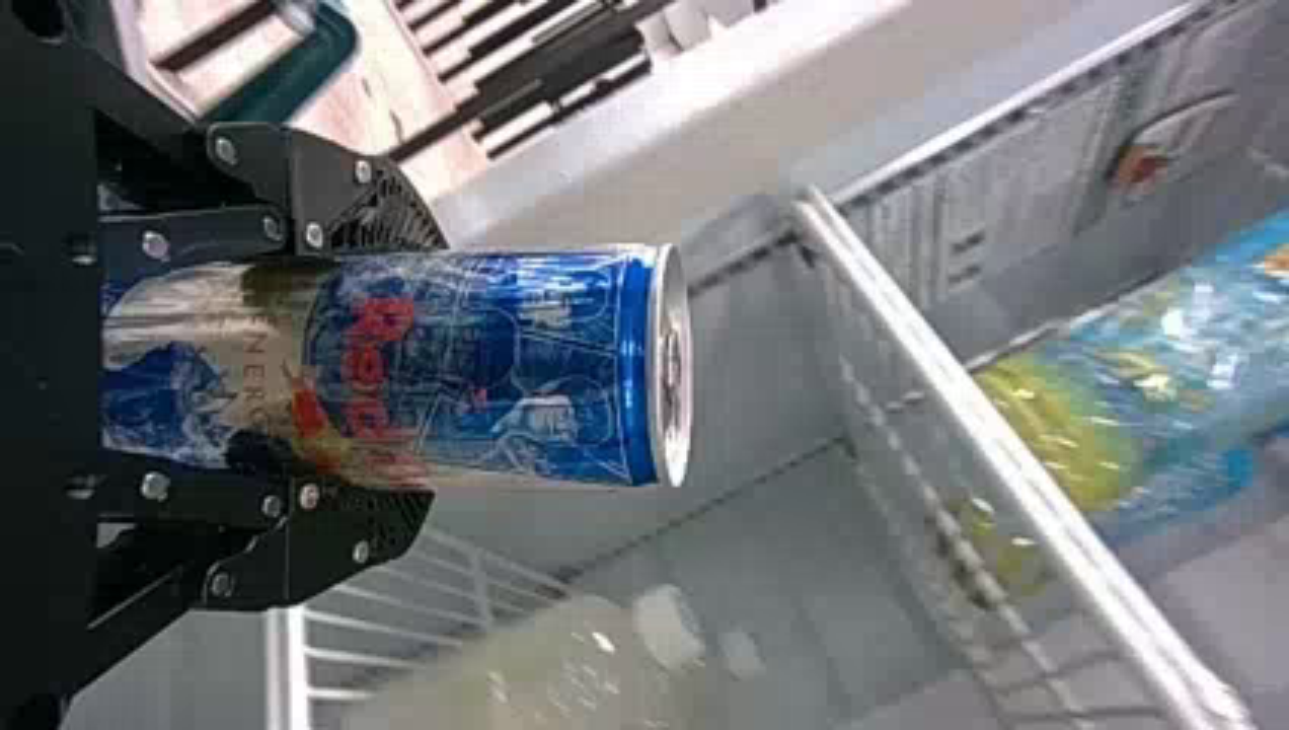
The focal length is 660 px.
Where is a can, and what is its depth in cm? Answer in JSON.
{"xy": [414, 372], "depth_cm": 12.7}
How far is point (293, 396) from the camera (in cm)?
13.2
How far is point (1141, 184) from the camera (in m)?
0.411
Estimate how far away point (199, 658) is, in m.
0.468
